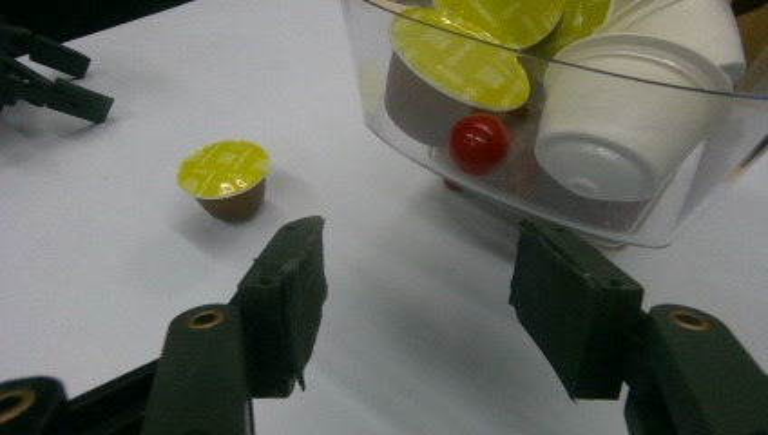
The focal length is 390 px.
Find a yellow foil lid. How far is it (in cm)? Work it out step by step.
Position in the image: (221, 169)
Edge pixels: (178, 184), (268, 154)
Span in pixels = √((268 - 178)² + (184 - 154)²) = 95 px
True span ≈ 5.3 cm
Depth = focal length × true span / span in pixels = 390 × 5.3 / 95 = 21.8 cm
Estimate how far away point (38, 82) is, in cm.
27.6
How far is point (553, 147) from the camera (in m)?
0.12
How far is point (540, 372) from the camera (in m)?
0.19
